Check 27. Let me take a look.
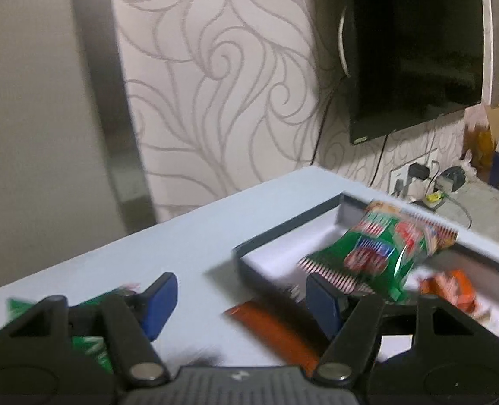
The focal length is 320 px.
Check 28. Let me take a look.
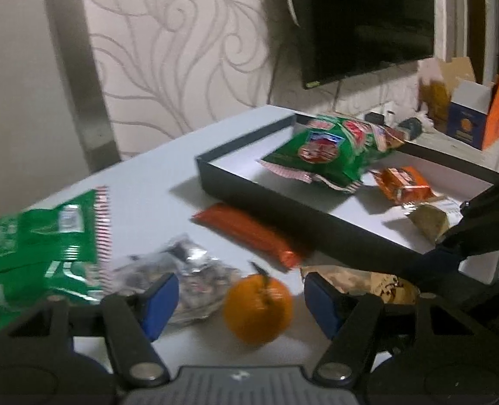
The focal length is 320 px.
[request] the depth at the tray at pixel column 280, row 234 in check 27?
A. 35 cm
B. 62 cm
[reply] A.
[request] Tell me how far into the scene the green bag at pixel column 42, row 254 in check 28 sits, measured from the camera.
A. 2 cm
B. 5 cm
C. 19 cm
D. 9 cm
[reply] C.
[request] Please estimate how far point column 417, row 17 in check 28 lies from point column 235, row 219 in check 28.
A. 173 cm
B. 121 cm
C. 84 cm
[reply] B.
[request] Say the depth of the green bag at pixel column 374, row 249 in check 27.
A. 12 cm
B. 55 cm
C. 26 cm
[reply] C.
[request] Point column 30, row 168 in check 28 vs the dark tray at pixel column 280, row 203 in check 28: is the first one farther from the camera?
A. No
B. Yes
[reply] B.
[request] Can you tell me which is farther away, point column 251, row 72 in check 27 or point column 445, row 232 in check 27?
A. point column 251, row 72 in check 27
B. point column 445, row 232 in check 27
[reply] A.
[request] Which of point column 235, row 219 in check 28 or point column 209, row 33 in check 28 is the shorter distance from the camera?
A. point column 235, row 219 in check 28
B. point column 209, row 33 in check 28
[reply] A.
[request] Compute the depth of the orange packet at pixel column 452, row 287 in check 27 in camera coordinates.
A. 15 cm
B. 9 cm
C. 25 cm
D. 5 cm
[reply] C.
